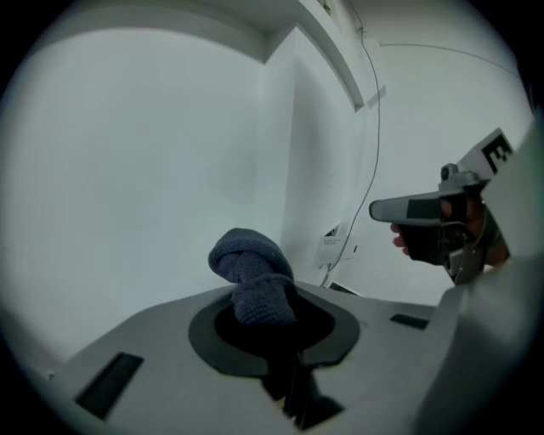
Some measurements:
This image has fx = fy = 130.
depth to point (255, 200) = 38 cm
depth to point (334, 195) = 59 cm
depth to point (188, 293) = 29 cm
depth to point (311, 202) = 43 cm
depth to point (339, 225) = 86 cm
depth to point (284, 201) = 32 cm
